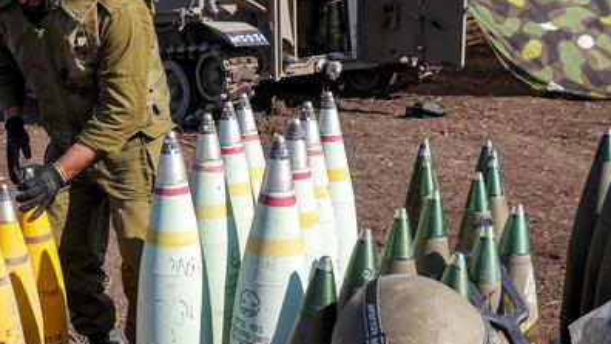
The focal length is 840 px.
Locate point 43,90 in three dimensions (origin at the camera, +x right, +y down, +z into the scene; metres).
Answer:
(-0.99, -0.31, 3.11)

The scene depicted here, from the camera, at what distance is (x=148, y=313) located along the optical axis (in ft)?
6.99

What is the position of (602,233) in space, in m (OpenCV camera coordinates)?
(0.94, 0.20, 2.77)

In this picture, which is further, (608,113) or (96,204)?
(608,113)

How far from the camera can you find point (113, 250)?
198 inches

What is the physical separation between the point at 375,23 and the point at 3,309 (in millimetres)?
7743

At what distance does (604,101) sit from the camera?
9748 mm

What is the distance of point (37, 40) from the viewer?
9.69ft

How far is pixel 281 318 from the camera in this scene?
200 centimetres

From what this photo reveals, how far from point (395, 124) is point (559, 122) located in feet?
5.26

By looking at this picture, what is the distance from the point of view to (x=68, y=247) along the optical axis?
10.7 feet

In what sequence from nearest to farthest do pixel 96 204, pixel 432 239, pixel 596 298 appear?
pixel 432 239 < pixel 596 298 < pixel 96 204

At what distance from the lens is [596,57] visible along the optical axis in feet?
33.0

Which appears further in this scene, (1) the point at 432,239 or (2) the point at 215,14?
(2) the point at 215,14

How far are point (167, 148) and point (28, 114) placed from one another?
27.1ft

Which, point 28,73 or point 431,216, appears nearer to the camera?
point 431,216

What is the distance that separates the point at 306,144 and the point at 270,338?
24.7 inches

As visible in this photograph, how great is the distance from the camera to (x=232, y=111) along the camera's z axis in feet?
8.14

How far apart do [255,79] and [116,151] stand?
207 inches

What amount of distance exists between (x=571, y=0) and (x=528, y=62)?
1.18m

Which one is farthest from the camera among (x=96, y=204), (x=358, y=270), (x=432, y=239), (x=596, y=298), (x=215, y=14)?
(x=215, y=14)

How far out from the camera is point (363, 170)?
266 inches

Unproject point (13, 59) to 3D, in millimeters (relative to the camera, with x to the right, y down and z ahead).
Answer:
(-1198, -463, 3365)
